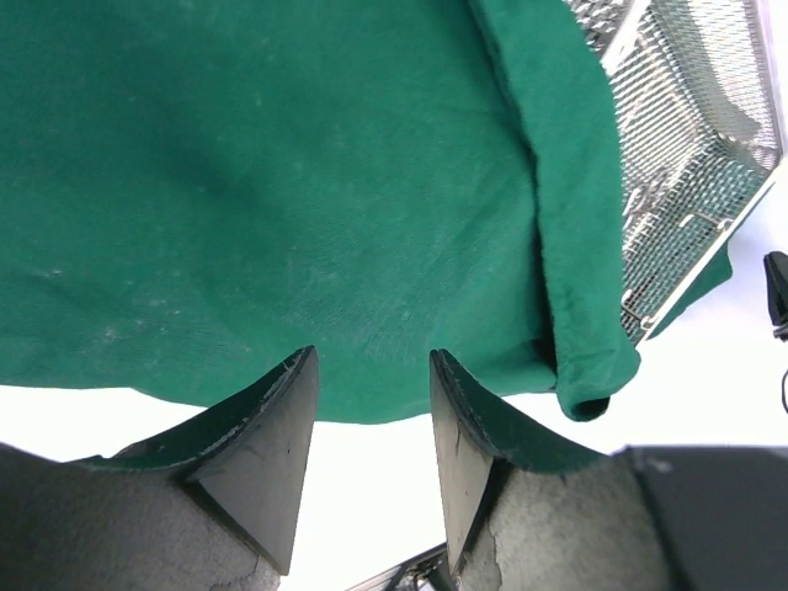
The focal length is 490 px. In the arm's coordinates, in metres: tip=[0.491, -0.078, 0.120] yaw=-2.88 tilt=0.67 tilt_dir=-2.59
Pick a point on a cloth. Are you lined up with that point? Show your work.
Cloth: pixel (248, 181)
Going straight down, the gripper lands at: (272, 249)
Error right in the picture ~ -0.002 m
Error up in the picture ~ 0.027 m
Picture right, in the arm's axes = (cos(yaw), sin(yaw)) = (cos(-2.88), sin(-2.88)) = (-0.966, -0.259)
Picture up, in the arm's axes = (-sin(yaw), cos(yaw)) = (0.259, -0.966)
Move = error right * picture right + error up * picture up = -0.002 * (-0.966, -0.259) + 0.027 * (0.259, -0.966) = (0.009, -0.026) m
New position = tip + move = (0.491, -0.078) + (0.009, -0.026) = (0.500, -0.104) m
Distance to move = sqrt(0.009**2 + (-0.026)**2) = 0.028 m
Lined up (within 0.02 m)? 0.028 >= 0.02, so no
